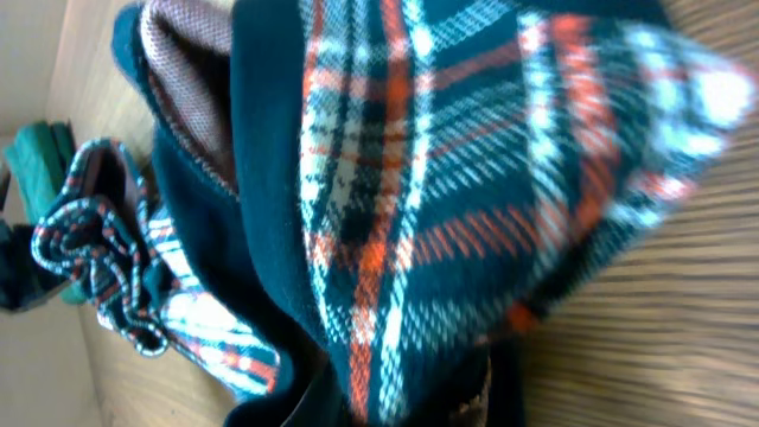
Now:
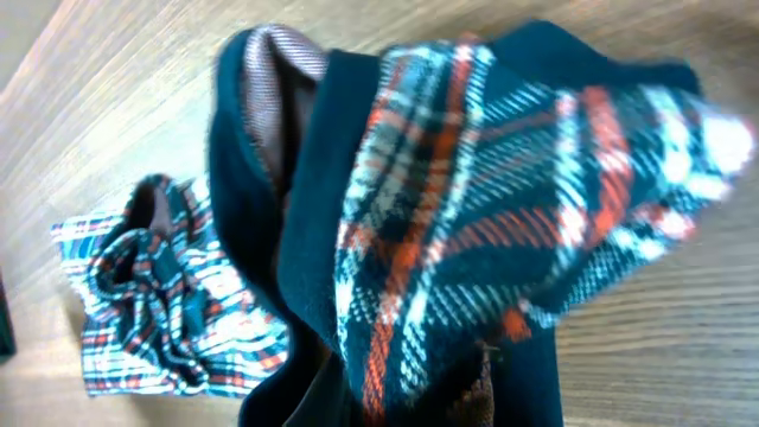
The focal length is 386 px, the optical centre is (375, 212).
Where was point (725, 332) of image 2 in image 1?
out of view
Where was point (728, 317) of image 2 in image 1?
out of view
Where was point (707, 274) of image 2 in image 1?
out of view
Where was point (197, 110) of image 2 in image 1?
out of view
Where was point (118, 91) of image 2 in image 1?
out of view
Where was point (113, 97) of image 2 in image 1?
out of view
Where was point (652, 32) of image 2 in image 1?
out of view
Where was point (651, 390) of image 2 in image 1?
out of view
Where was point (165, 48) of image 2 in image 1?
out of view
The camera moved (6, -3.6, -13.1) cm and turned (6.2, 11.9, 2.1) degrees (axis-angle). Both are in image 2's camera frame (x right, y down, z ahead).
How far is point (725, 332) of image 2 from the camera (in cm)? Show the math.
Same point in image 1: out of view, so can't triangulate
Depth ~ 13.7 cm
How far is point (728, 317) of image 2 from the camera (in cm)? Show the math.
Same point in image 1: out of view, so can't triangulate
Depth ~ 13.6 cm
